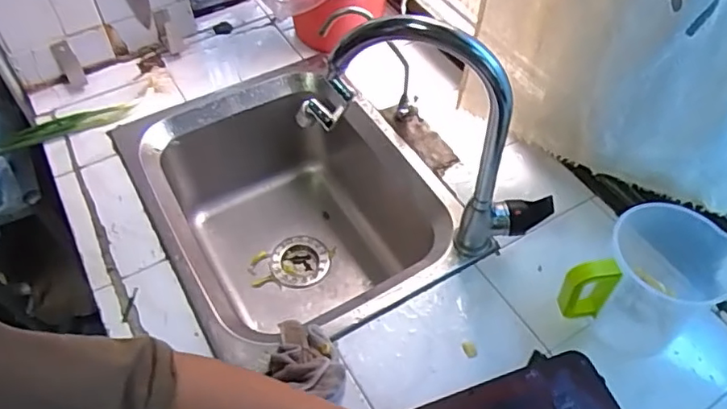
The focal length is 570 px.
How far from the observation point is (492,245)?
779mm

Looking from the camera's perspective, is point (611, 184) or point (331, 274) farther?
point (331, 274)

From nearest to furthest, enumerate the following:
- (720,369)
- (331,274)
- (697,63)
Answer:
(697,63), (720,369), (331,274)

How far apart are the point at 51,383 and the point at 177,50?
81.3 centimetres

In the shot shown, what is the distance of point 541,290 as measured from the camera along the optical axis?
2.460 ft

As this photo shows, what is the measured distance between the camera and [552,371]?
66.3 cm

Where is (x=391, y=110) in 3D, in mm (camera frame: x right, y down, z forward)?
(45, -151, 914)

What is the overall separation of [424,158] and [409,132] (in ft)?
0.192

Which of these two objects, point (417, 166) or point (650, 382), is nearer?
point (650, 382)

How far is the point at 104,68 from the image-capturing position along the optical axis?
0.982 meters

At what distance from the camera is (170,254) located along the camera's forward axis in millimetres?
769

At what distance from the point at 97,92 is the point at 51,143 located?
124 millimetres

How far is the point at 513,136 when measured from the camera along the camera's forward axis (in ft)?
2.798

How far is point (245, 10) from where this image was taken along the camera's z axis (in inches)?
42.58

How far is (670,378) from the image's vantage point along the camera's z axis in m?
0.689

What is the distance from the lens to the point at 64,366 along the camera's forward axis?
335 mm

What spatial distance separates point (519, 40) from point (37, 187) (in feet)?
2.783

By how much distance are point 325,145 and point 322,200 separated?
4.14 inches

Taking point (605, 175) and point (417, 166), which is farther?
point (417, 166)

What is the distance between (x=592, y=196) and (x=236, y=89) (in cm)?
59.3

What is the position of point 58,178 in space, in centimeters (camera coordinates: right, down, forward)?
(-45.4, -3.9, 84.6)

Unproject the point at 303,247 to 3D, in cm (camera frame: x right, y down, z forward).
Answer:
(-10.9, 7.8, 102.7)

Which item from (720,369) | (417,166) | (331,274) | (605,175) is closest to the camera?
(720,369)
